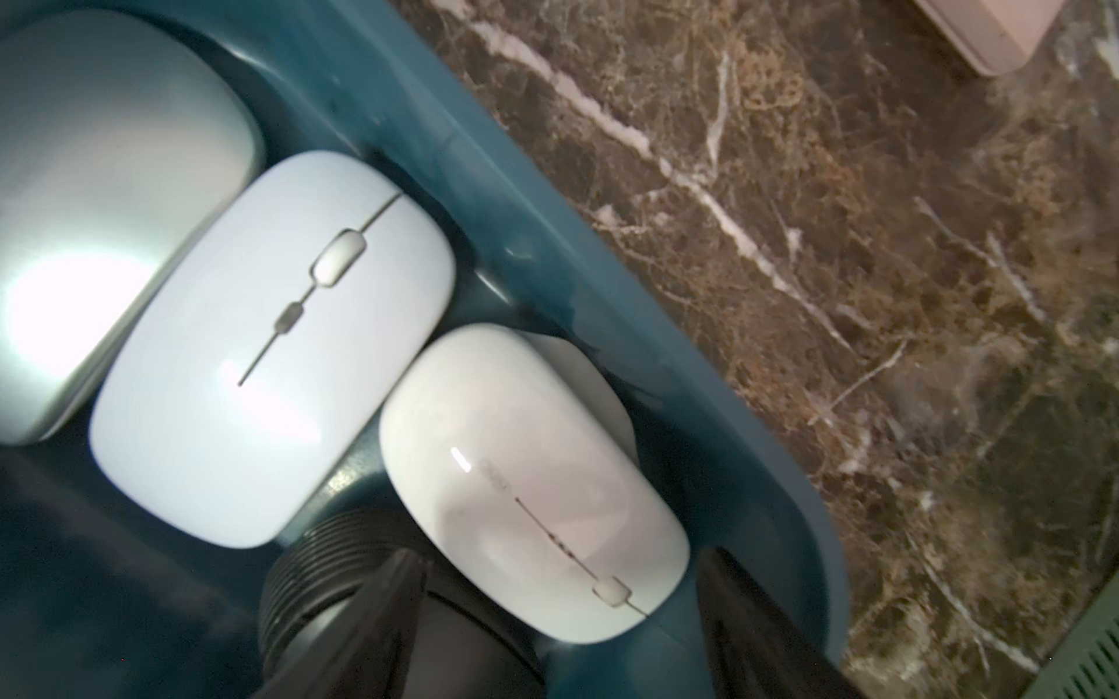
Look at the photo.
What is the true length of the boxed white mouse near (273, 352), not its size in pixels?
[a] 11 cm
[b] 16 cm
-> a
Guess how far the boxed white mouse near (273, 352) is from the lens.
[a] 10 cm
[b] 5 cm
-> a
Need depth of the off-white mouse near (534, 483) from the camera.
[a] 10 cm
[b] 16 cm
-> a
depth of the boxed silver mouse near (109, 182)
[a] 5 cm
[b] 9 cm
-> b
